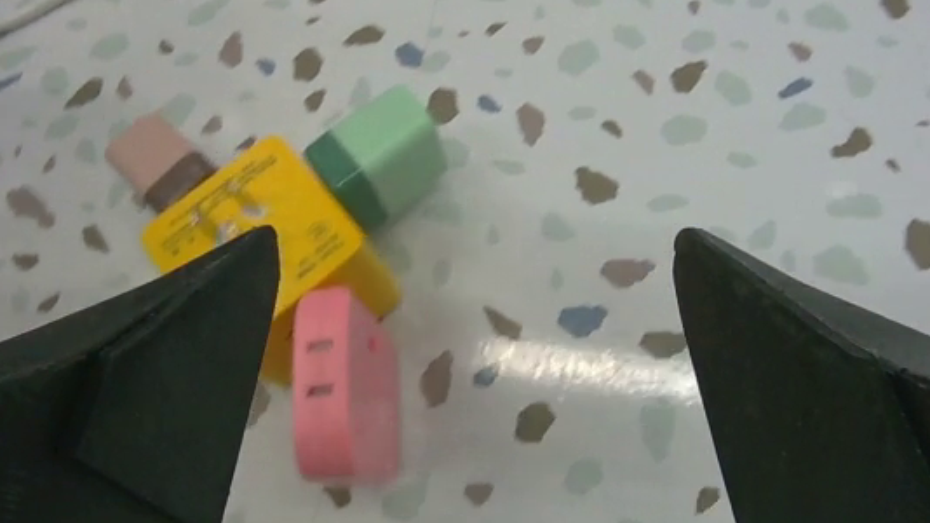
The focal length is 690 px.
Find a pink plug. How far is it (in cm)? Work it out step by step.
Location: (345, 354)
Edges: (346, 288), (346, 480)
Span in the image = 480 - 288 = 192 px
Actual span ~ 5.4 cm
Distance = focal length * actual span / span in the image = 690 * 5.4 / 192 = 19.4 cm
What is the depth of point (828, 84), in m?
0.30
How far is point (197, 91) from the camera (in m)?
0.33
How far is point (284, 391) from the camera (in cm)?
26.2
